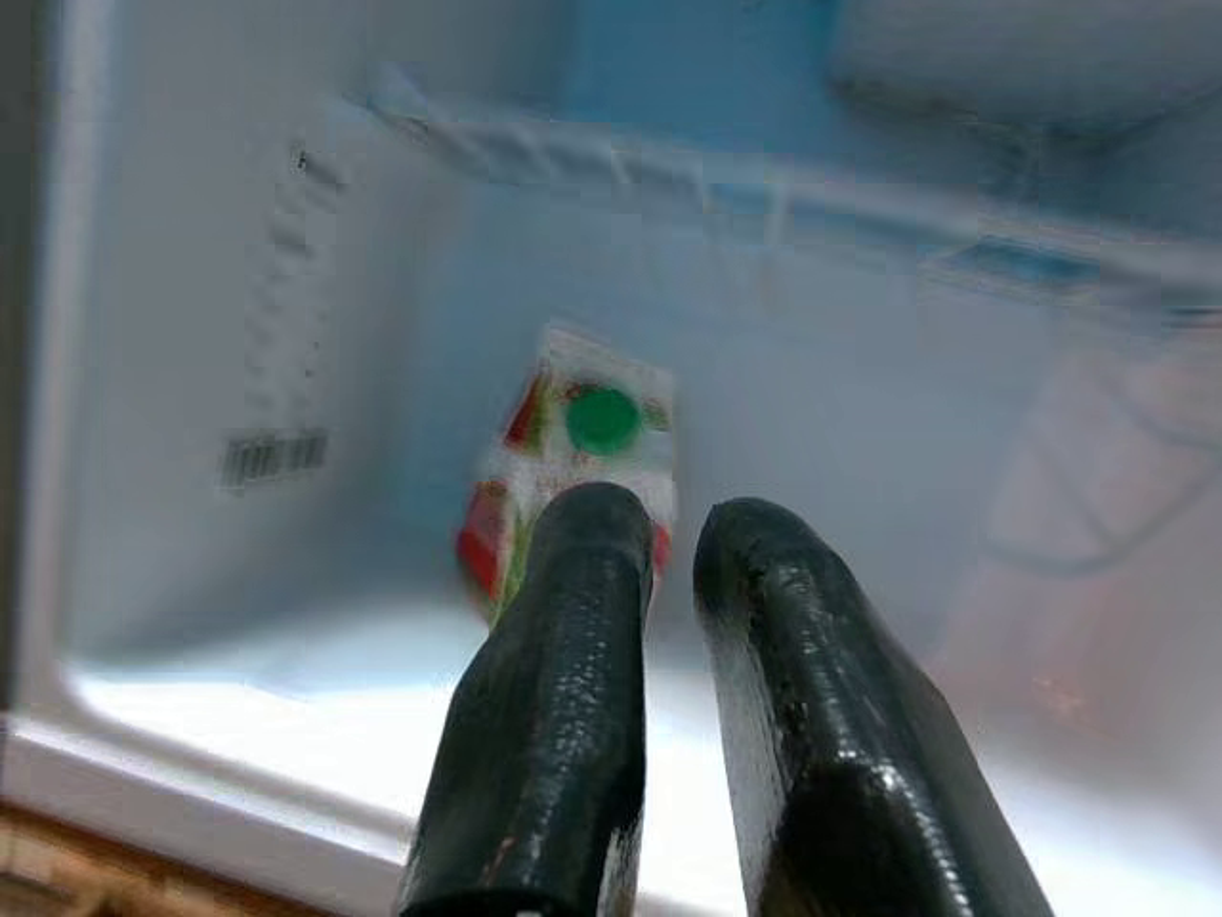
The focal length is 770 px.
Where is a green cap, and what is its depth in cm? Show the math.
Location: (604, 419)
Edge pixels: (568, 422), (640, 422)
Size in the image = 640 - 568 = 72 px
Actual size ≈ 3.0 cm
Depth = focal length × actual size / size in the image = 770 × 3.0 / 72 = 32.1 cm
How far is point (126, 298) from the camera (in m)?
0.20
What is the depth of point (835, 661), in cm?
6.2
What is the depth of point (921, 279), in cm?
35.0
